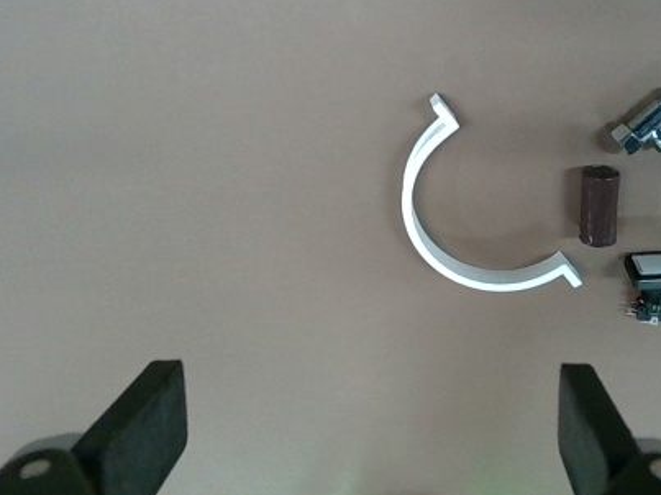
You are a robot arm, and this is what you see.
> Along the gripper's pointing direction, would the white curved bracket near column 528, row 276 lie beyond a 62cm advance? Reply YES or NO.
NO
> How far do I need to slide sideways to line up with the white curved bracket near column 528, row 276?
10.9cm to the right
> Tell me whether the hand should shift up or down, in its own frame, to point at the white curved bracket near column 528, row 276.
down
